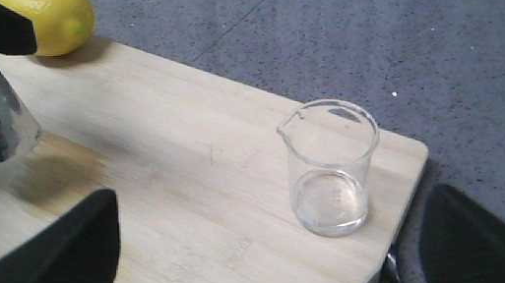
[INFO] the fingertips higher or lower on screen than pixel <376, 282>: higher
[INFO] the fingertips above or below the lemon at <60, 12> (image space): below
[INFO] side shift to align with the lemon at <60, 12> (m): 0.164 left
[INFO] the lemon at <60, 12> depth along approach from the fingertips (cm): 27.6
